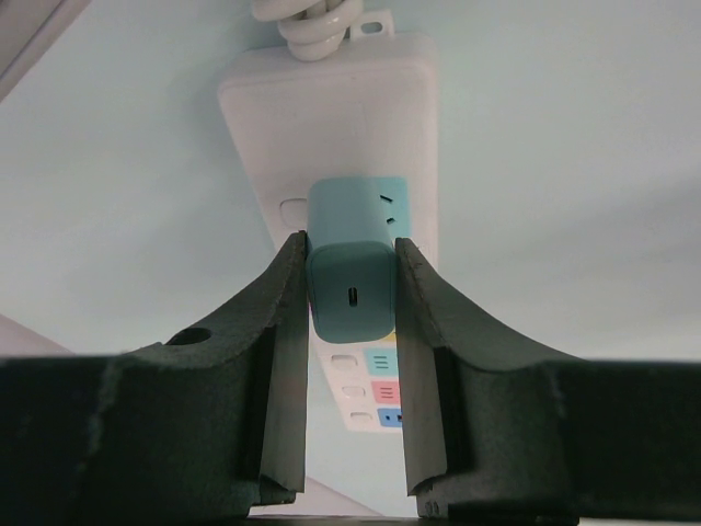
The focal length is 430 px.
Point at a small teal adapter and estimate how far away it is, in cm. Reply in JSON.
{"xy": [352, 260], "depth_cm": 12.4}
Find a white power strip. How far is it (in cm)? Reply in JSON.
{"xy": [354, 112], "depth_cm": 14.9}
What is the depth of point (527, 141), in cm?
17.7
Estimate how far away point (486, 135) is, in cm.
17.6
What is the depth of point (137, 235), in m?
0.214
